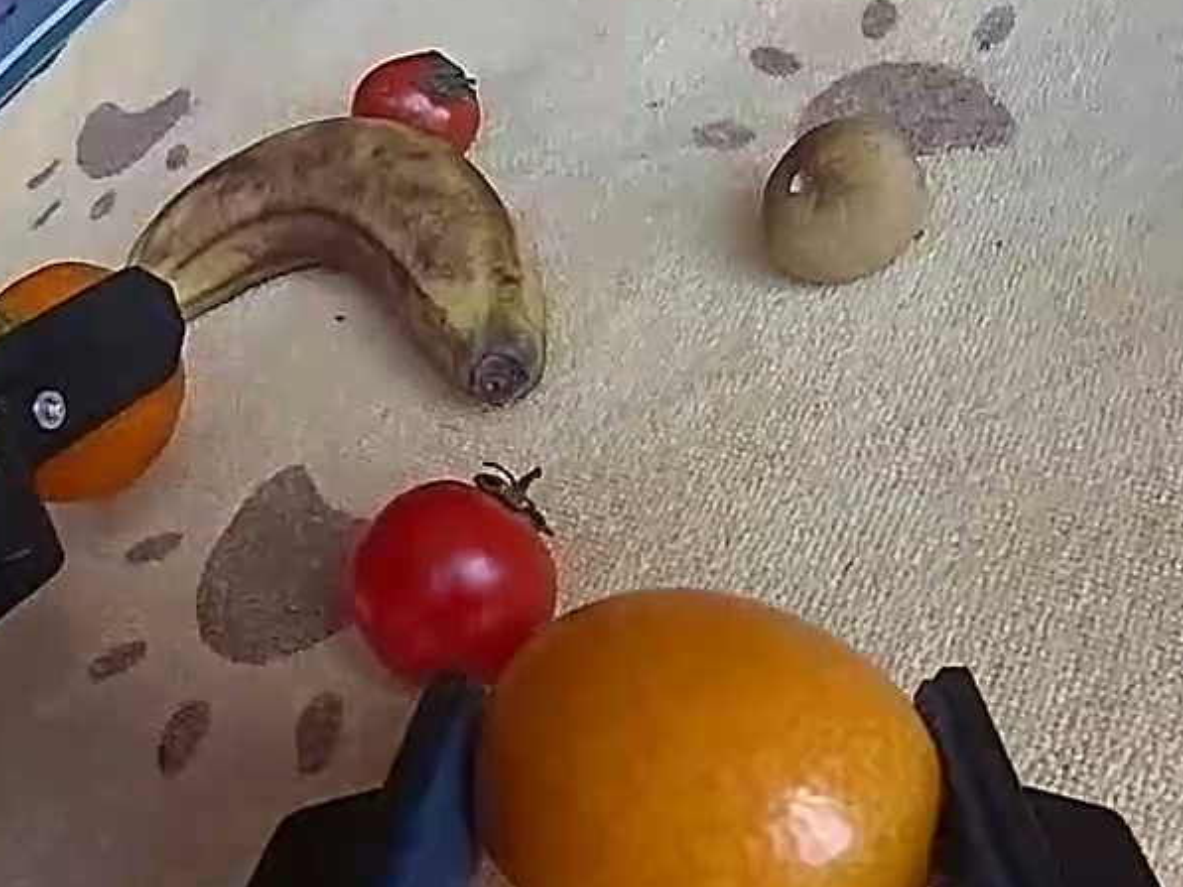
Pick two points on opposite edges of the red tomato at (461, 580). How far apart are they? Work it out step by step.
True size ≈ 3.0 cm
Endpoints: (350, 602), (555, 563)
Apparent size = √((555 - 350)² + (602 - 563)²) = 209 px
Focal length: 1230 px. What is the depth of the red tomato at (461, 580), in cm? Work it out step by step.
Depth = focal length × true size / apparent size = 1230 × 3.0 / 209 = 17.7 cm
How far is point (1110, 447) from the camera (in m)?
0.17
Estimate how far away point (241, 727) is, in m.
0.18
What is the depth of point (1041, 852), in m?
0.09
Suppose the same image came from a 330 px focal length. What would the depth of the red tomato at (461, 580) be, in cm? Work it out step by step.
Depth = focal length × true size / apparent size = 330 × 3.0 / 209 = 4.7 cm
